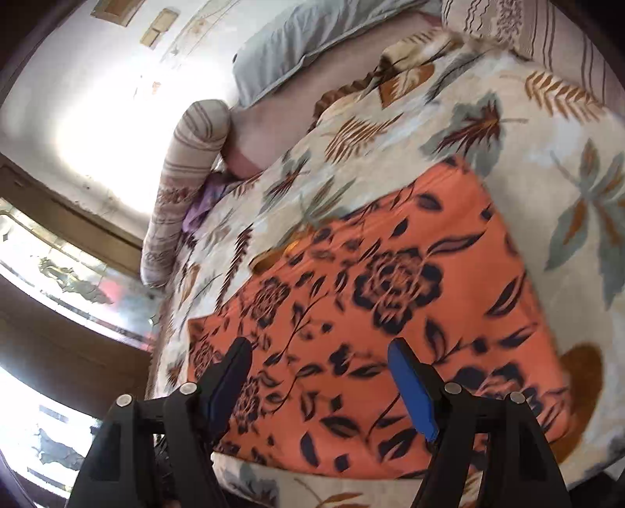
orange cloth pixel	(390, 297)
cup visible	False
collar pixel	Not found
